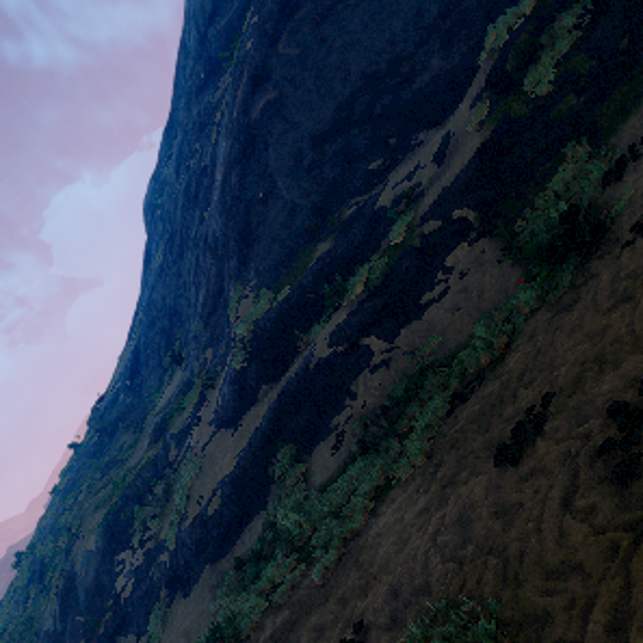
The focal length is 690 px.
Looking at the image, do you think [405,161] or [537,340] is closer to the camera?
[537,340]

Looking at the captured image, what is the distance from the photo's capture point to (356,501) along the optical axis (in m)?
9.08

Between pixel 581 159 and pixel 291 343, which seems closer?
pixel 581 159

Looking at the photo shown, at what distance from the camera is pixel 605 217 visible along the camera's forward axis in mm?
7879

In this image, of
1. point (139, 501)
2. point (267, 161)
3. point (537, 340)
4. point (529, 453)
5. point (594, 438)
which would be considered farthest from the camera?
point (139, 501)

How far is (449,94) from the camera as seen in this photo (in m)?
18.7

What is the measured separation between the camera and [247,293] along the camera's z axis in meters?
20.9

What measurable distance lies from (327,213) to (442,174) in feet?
15.4

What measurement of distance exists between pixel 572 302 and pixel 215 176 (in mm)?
21304

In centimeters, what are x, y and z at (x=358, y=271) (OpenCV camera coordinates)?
(86, -100, 1546)

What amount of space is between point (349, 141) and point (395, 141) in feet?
5.50

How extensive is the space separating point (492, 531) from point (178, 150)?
35653mm

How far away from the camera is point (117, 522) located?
24359 millimetres

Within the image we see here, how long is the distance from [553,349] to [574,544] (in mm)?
3255

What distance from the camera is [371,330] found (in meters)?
13.8

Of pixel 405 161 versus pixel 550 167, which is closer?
pixel 550 167

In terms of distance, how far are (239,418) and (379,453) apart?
9122 mm

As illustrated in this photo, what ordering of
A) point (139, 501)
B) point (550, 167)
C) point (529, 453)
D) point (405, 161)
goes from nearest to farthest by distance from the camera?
point (529, 453), point (550, 167), point (405, 161), point (139, 501)

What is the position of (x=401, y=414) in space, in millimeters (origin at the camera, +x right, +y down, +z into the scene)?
(1312, 1539, 11029)

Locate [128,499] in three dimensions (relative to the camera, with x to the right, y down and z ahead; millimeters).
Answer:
(-6572, 6275, 24469)

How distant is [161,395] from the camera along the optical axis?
31.1 metres

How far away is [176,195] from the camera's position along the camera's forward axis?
3672 centimetres

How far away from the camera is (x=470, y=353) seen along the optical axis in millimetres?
9638
